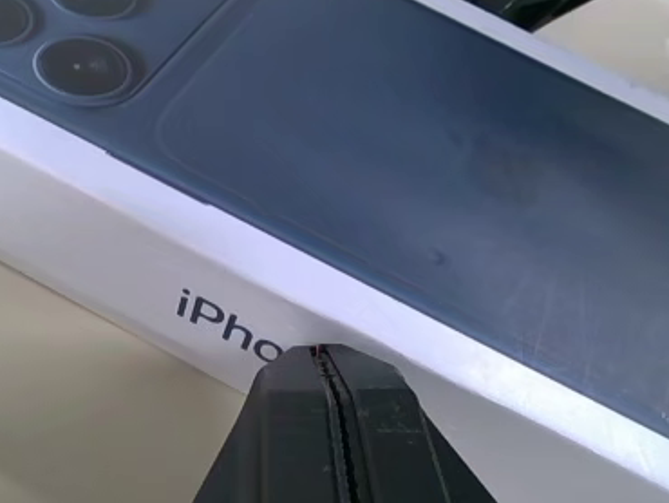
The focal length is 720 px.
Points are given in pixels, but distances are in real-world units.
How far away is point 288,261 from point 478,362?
0.028 meters

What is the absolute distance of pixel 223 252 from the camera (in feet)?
0.309

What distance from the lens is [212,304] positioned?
3.98 inches

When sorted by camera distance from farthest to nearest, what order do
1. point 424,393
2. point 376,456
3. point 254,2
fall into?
1. point 254,2
2. point 424,393
3. point 376,456

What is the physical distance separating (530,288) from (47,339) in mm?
80

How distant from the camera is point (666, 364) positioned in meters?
0.106

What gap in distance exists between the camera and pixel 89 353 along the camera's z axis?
0.121 m

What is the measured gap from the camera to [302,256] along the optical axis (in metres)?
0.098

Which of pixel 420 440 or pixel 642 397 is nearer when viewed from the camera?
pixel 420 440

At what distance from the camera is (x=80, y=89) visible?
104 millimetres

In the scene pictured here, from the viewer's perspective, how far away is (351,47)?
13.1 centimetres

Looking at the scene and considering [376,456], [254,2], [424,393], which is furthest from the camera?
[254,2]

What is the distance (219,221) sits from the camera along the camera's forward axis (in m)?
0.097

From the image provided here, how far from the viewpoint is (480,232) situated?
111 millimetres

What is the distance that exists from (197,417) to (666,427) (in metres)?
0.071

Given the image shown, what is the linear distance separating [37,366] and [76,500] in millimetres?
25

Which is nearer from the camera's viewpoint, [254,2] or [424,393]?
[424,393]

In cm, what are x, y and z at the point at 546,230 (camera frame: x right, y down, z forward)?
(3.3, -0.3, 11.6)

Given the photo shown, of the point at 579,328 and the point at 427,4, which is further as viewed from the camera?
the point at 427,4

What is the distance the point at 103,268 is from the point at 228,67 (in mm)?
39

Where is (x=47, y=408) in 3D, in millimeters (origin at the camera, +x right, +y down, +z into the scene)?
(-47, 26, 112)

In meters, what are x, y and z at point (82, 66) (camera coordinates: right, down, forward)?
(-0.038, -0.028, 0.108)
